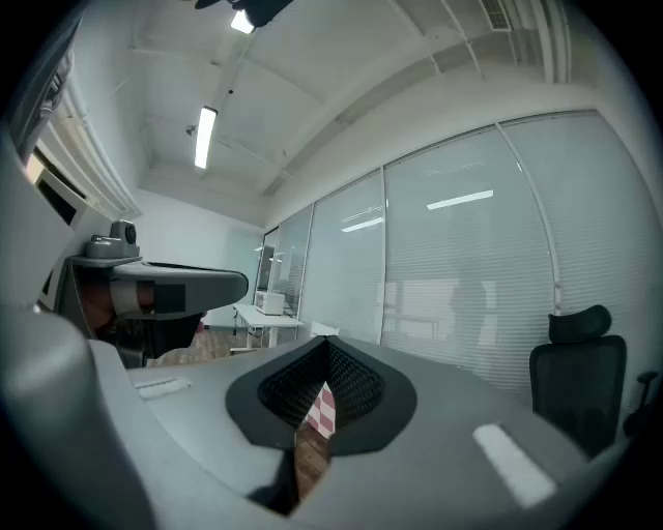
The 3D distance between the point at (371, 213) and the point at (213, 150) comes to 3.1 meters.
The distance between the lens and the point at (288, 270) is 2.2 meters.
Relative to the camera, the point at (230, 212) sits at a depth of 3.0 meters.
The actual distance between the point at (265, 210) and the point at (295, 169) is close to 1.3 meters.
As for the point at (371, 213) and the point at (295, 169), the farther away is the point at (295, 169).
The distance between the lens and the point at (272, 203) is 3.4 meters.
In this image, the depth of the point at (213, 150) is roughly 2.1 meters.
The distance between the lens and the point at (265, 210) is 3.5 meters.
